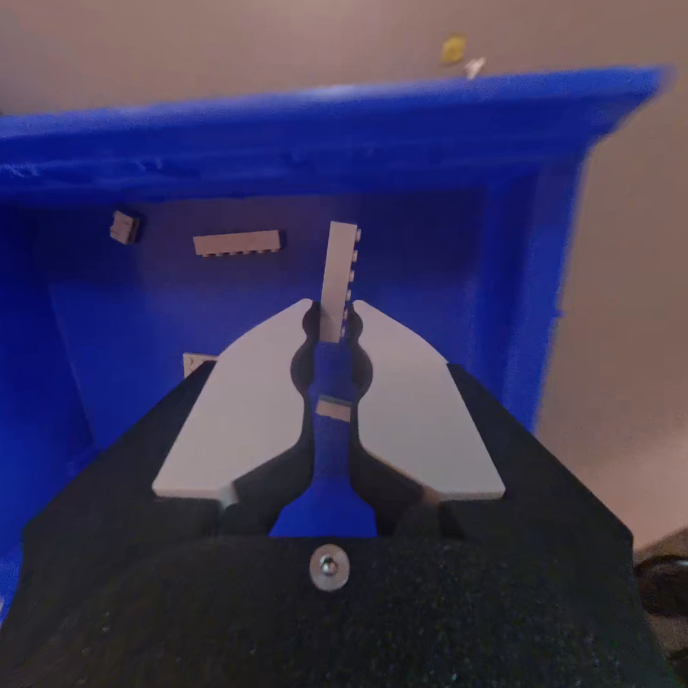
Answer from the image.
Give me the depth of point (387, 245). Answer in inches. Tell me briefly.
Roughly 7.3 inches.

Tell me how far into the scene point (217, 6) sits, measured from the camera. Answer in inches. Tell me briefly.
6.1 inches from the camera.

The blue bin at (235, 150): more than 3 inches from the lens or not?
yes

